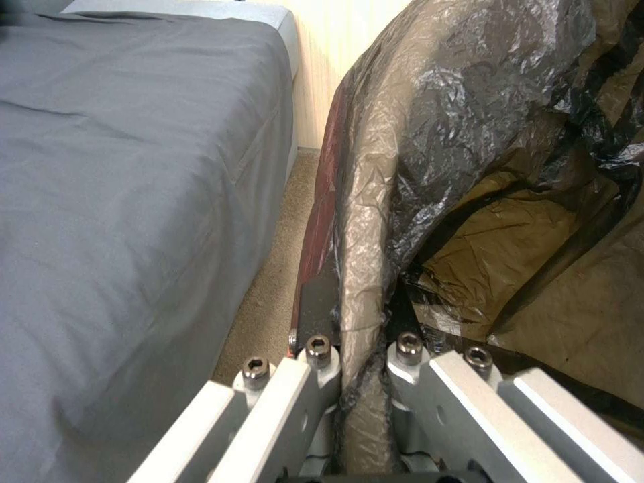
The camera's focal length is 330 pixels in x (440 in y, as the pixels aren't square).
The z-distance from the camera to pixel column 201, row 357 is 42 centimeters.
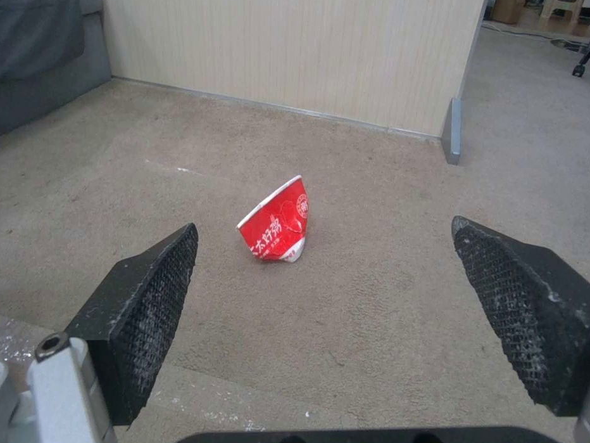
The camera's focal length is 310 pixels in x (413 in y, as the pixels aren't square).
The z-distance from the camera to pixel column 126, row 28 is 111 centimeters.
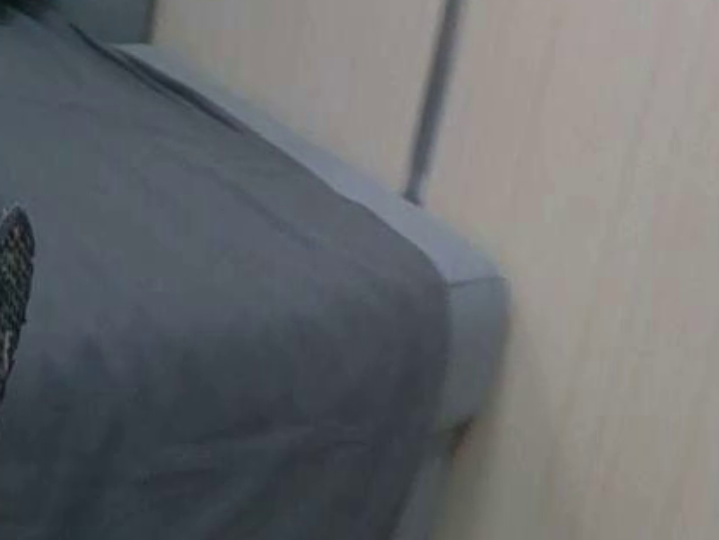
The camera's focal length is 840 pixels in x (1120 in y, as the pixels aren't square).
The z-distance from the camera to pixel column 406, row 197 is 82 centimeters.
